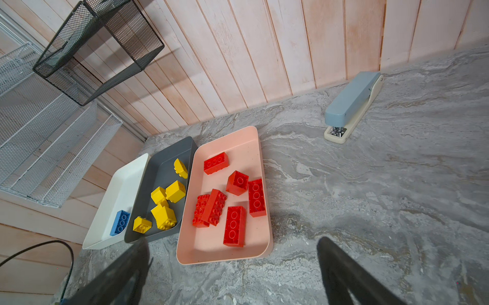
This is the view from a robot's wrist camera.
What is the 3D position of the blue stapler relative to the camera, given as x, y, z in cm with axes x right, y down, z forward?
19.6, -6.4, 29.0
